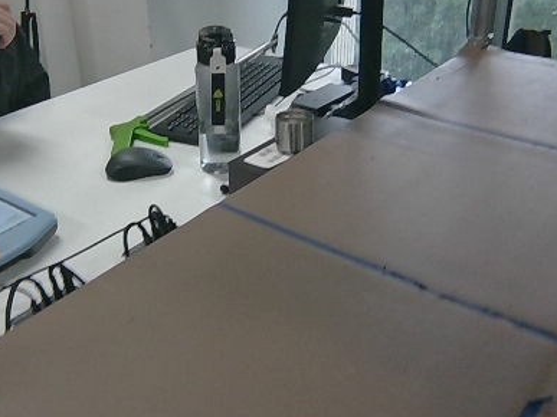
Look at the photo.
> Assess if the spot at pixel (390, 248) is at a larger distance from the camera than the spot at pixel (170, 378). True or false?
True
> Assess if the spot at pixel (205, 331) is at a larger distance from the camera than the spot at pixel (363, 167). True or false?
False
> Assess if the spot at pixel (235, 120) is at a larger distance from the camera than the spot at pixel (392, 353). True or false?
True
> Tell me the distance from the viewpoint to the spot at pixel (35, 204). A rough figure will do.
849 mm
> Estimate the real-world distance between the spot at pixel (205, 331) and the spot at pixel (235, 120). A rough figure will do.
452 mm
> In the actual world, the spot at pixel (390, 248) is how far from the spot at pixel (392, 353)? A rough figure will do.
117 mm
